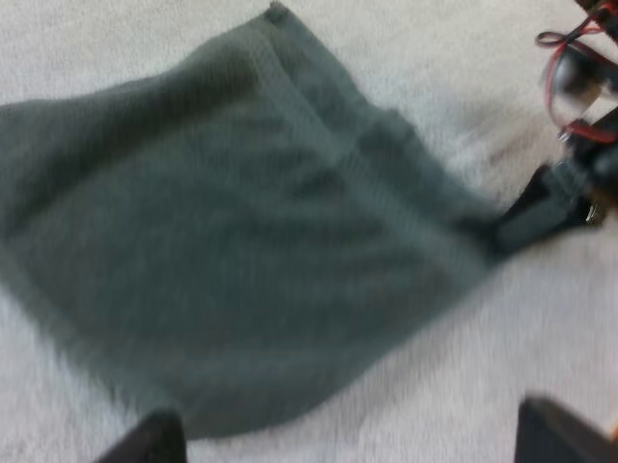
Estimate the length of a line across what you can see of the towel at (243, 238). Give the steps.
Physical size: about 23.4 cm
Edges: (119, 86), (355, 375)
Apparent size = sqrt((355 - 119)^2 + (375 - 86)^2) = 373 px
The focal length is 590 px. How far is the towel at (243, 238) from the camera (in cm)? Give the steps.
Depth = focal length * physical size / apparent size = 590 * 23.4 / 373 = 37.0 cm
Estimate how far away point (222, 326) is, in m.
0.340
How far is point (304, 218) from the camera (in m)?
0.381
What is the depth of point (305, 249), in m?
0.374
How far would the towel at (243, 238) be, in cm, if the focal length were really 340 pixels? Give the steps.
Depth = focal length * physical size / apparent size = 340 * 23.4 / 373 = 21.3 cm
